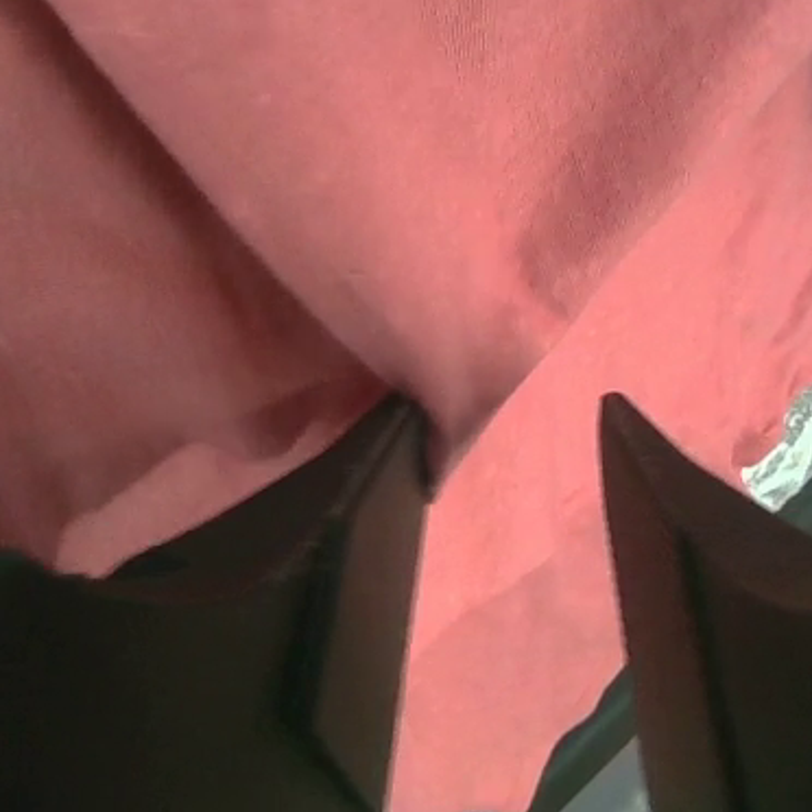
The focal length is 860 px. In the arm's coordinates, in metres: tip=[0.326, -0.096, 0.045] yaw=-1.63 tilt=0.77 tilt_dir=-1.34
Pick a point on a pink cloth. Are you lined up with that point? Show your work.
Pink cloth: at (267, 99)
Where the gripper would land if lowered vertically: (476, 381)
Gap right in the picture ≈ -0.025 m
Gap up in the picture ≈ 0.059 m
Picture right, in the arm's axes = (cos(yaw), sin(yaw)) = (cos(-1.63), sin(-1.63)) = (-0.059, -0.998)
Picture up, in the arm's axes = (-sin(yaw), cos(yaw)) = (0.998, -0.059)
Move = gap right × picture right + gap up × picture up = -0.025 × (-0.059, -0.998) + 0.059 × (0.998, -0.059) = (0.060, 0.021) m
Goal = tip + move = (0.326, -0.096) + (0.060, 0.021) = (0.386, -0.075) m
Length of the move = √(0.060² + 0.021²) = 0.064 m
Lined up (within 0.02 m)? 0.064 ≥ 0.02, so no
